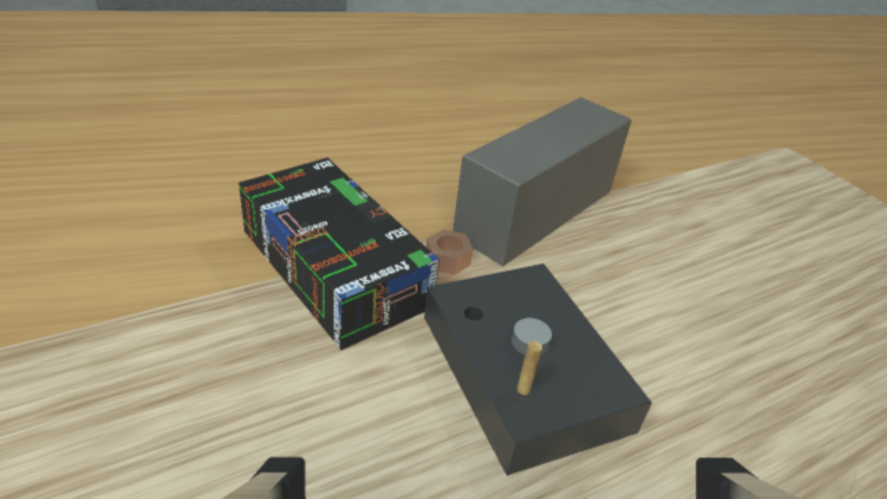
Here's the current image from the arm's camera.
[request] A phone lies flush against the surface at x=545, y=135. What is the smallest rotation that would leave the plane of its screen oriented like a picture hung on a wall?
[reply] 90 deg
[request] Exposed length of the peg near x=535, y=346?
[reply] 22 mm
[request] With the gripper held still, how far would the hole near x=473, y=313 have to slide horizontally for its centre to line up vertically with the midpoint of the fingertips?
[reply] 100 mm
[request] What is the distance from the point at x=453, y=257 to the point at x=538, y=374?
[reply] 79 mm
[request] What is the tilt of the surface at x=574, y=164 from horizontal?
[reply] 90 deg
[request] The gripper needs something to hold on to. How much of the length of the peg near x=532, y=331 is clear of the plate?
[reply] 6 mm
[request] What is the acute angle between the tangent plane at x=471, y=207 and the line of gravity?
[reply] 0 deg
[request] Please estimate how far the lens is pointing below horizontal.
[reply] 38 deg
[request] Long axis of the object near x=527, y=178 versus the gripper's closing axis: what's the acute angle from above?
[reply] 48 deg
